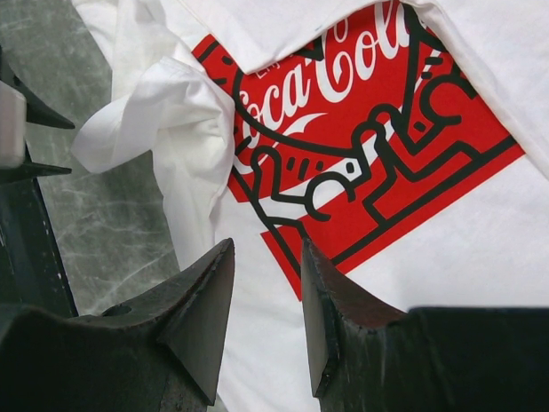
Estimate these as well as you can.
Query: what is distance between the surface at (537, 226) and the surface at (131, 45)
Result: 37.3 centimeters
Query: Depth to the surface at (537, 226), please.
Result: 24.4 centimeters
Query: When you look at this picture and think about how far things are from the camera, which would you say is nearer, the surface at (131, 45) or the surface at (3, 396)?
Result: The surface at (3, 396)
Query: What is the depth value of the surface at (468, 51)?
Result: 25.2 centimeters
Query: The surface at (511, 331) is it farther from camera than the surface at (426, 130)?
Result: No
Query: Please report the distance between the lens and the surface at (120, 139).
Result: 30.5 centimeters
